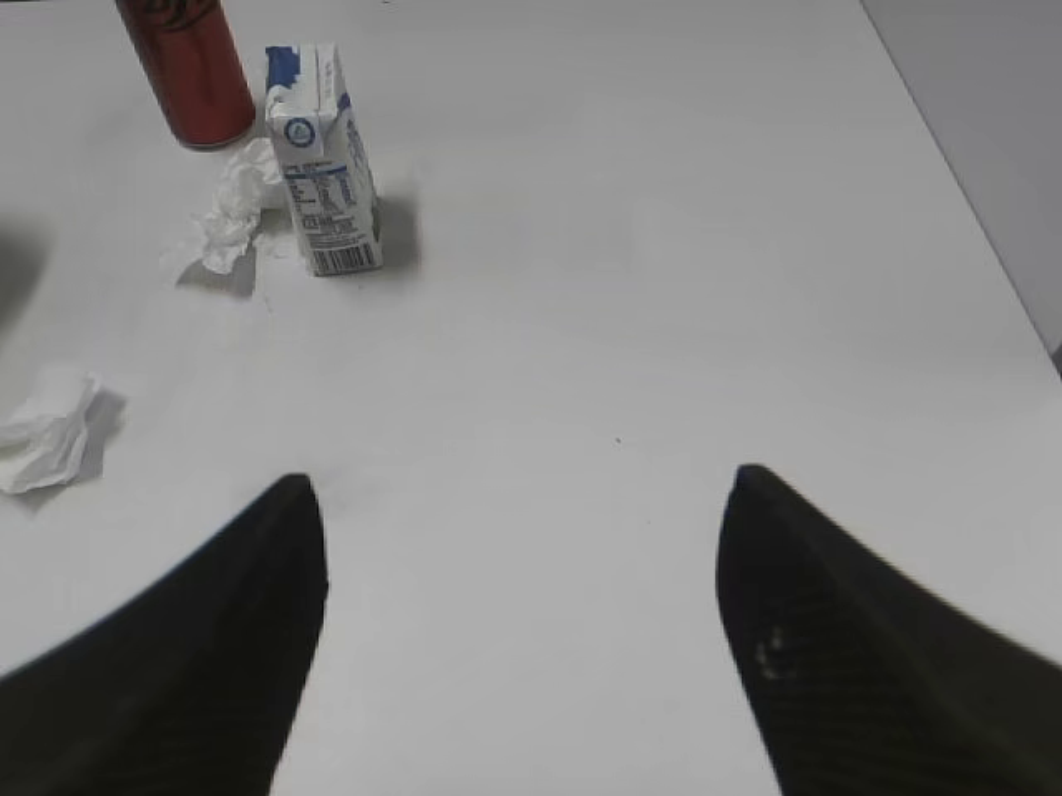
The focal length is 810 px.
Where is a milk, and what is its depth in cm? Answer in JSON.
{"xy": [316, 136], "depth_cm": 38.2}
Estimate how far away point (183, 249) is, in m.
0.447
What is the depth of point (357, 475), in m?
0.376
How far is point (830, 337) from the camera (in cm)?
42.0
